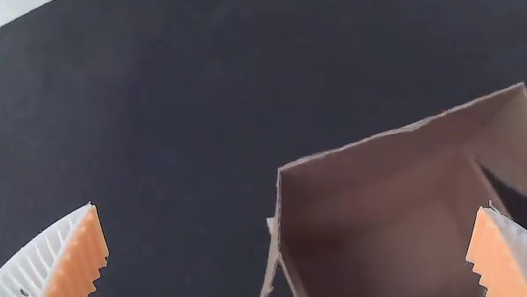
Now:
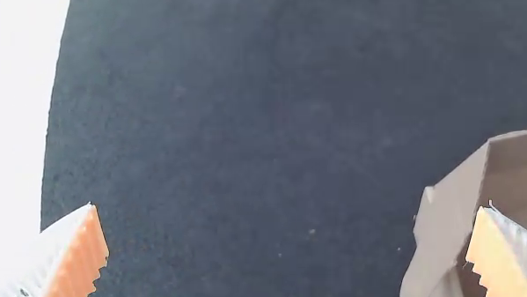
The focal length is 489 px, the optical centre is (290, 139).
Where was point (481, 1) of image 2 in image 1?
[334, 29]
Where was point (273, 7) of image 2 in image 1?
[132, 76]
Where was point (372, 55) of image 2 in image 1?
[225, 106]
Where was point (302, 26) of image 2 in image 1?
[158, 90]
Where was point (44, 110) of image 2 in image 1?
out of view
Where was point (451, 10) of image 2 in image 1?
[303, 45]
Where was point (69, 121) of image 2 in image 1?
out of view
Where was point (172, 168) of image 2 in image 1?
hidden
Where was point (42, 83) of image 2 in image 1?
out of view
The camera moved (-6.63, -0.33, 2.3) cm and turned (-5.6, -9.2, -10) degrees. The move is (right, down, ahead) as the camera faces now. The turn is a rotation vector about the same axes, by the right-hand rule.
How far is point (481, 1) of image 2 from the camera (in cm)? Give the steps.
Same point in image 1: (334, 29)
Lens distortion: too large to triangulate
Depth ~ 57.7 cm
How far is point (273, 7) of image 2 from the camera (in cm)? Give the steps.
Same point in image 1: (132, 76)
Lens distortion: too large to triangulate
Depth ~ 60.4 cm
